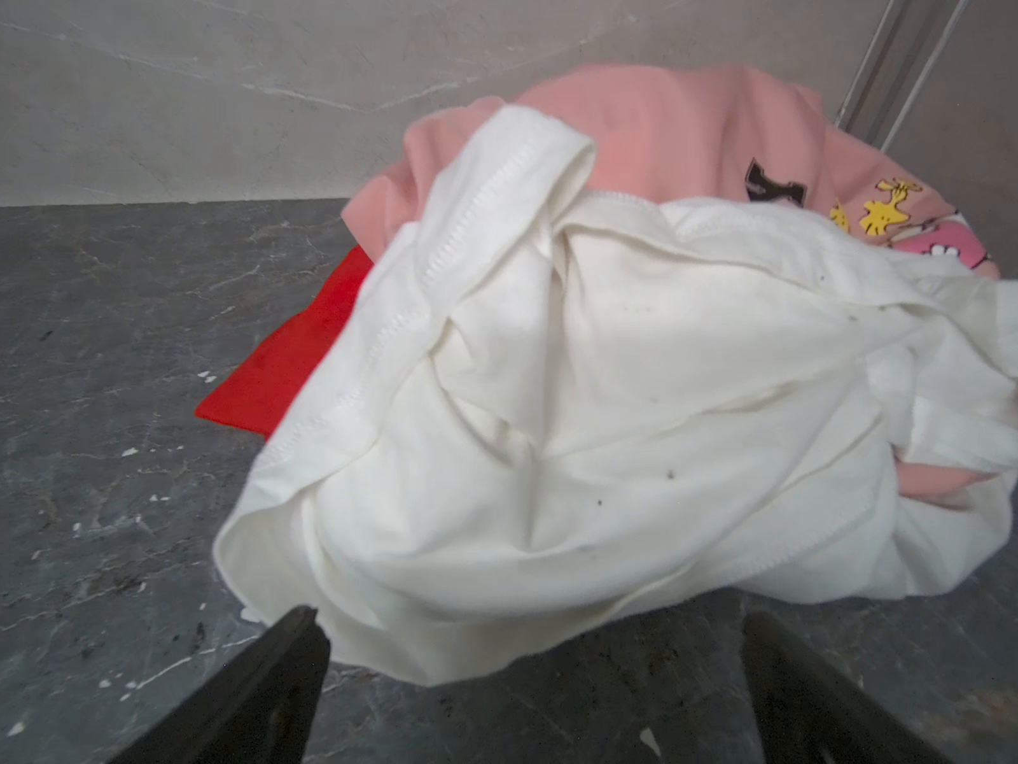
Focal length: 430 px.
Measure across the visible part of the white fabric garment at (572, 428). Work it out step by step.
True span ≈ 23.8 cm
Edges: (330, 352), (985, 558)
Span in the image = √((985 - 330)² + (558 - 352)²) = 687 px
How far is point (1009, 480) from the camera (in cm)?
14.2
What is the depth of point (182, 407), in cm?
24.6
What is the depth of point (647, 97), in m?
0.208
